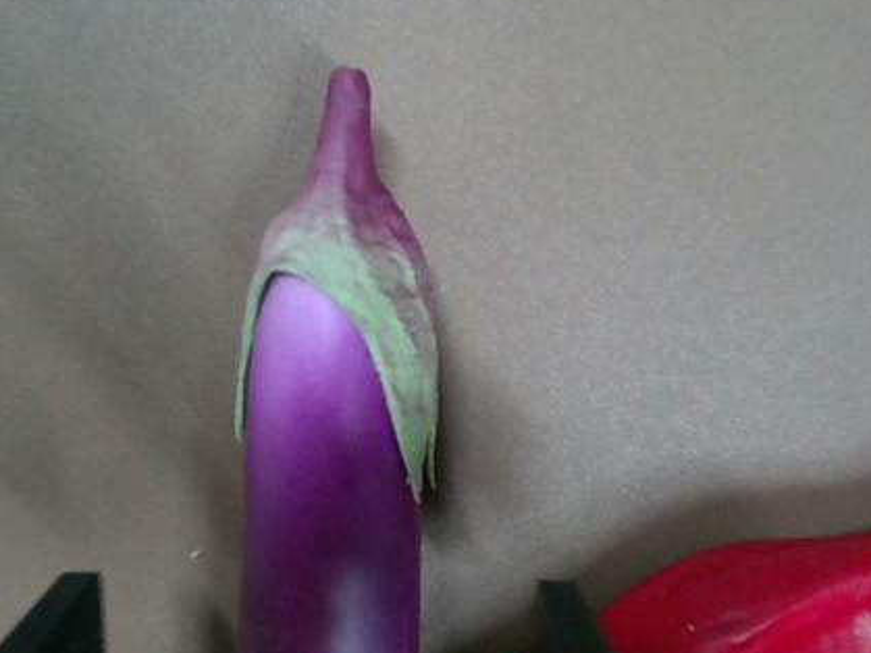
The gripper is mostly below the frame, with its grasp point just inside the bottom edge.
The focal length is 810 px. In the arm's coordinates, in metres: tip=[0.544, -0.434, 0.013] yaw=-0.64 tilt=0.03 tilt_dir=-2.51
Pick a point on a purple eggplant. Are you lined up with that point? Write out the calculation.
Purple eggplant: at (337, 371)
Where the gripper would land: (319, 631)
Offset right in the image ≈ 0.006 m
Offset up in the image ≈ 0.057 m
Image right, in the arm's axes = (cos(yaw), sin(yaw)) = (cos(-0.64), sin(-0.64)) = (0.802, -0.597)
Image up, in the arm's axes = (-sin(yaw), cos(yaw)) = (0.597, 0.802)
Move = offset right × image right + offset up × image up = 0.006 × (0.802, -0.597) + 0.057 × (0.597, 0.802) = (0.039, 0.042) m
Target = tip + move = (0.544, -0.434) + (0.039, 0.042) = (0.583, -0.392) m
Length of the move = √(0.039² + 0.042²) = 0.057 m
Lined up (within 0.02 m)? 0.057 ≥ 0.02, so no
